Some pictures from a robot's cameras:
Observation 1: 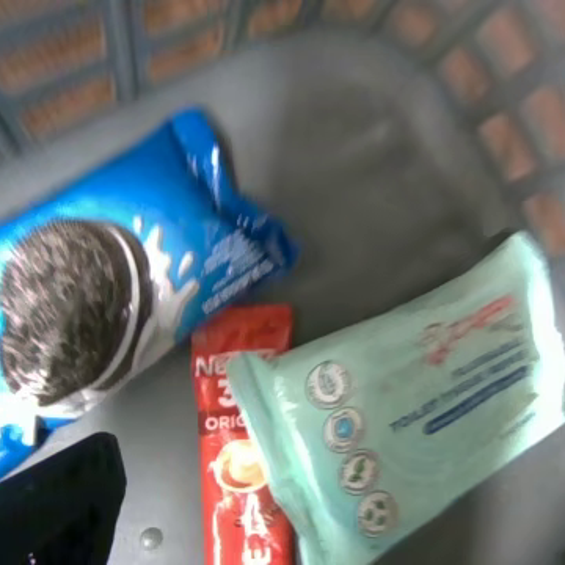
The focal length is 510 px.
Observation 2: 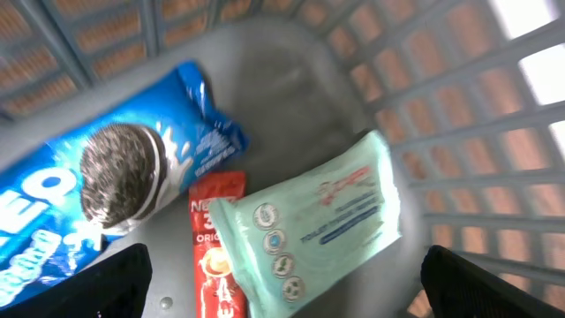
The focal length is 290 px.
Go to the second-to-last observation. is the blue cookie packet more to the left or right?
Left.
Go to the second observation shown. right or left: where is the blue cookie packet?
Left.
